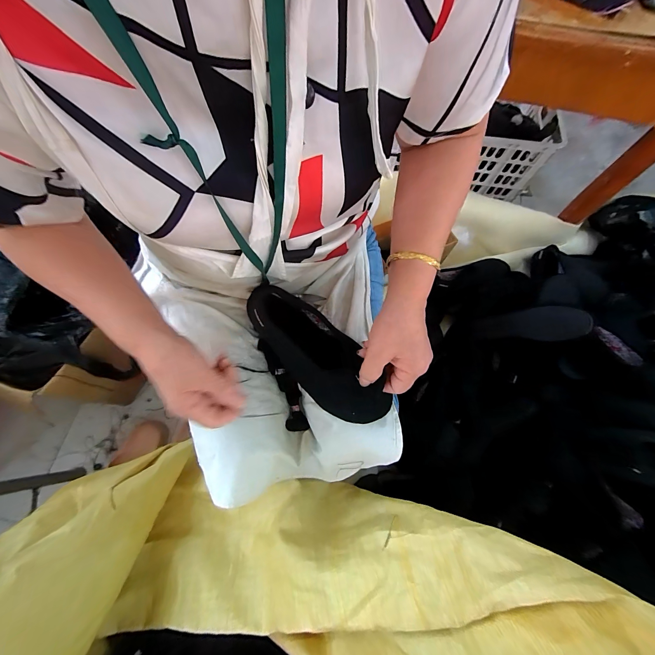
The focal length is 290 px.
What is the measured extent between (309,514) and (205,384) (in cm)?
35.7

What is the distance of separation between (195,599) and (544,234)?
1205 millimetres

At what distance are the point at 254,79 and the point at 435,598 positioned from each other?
1.761ft

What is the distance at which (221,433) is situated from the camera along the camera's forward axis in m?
0.366

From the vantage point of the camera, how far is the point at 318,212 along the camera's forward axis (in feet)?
0.857

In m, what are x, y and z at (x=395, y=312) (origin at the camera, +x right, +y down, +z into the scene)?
(0.071, -0.016, 0.303)

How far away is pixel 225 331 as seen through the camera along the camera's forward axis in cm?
41.0

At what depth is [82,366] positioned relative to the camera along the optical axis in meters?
0.550

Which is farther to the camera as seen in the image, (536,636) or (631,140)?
(631,140)

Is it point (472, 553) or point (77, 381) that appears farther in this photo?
point (77, 381)

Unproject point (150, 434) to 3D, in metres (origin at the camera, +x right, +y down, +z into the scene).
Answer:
(-0.467, 0.282, 0.763)

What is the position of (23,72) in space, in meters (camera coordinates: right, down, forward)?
(-0.161, -0.135, 0.153)

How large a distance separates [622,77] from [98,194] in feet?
2.482

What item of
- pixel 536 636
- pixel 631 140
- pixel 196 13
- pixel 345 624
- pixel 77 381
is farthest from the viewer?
pixel 631 140

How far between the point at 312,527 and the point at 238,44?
0.601 m

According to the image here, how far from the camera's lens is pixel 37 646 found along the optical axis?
351 millimetres

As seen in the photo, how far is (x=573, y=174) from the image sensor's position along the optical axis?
1.000m

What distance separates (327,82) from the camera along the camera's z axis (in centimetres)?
17.8

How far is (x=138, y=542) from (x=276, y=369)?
0.390m

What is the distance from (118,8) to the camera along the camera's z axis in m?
0.133

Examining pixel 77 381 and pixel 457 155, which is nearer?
pixel 457 155

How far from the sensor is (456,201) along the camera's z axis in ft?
1.022

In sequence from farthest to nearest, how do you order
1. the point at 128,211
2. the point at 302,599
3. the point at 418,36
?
the point at 302,599
the point at 128,211
the point at 418,36
